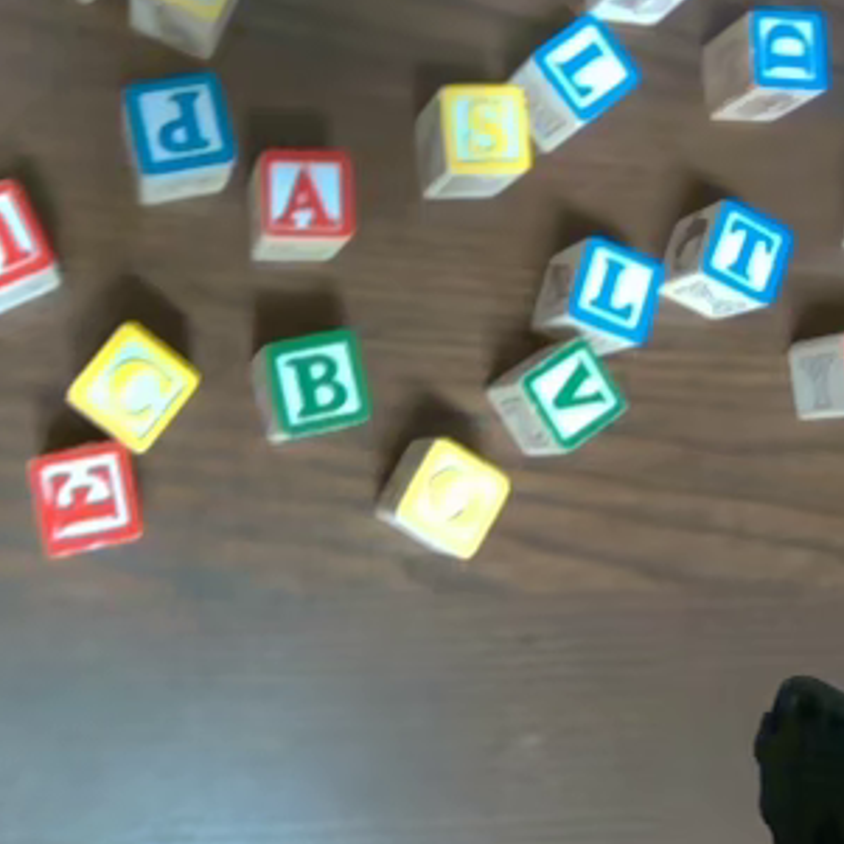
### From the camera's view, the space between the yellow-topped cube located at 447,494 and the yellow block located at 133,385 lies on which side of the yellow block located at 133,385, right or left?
right

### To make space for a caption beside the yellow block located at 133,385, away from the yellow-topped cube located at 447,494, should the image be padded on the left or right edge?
left

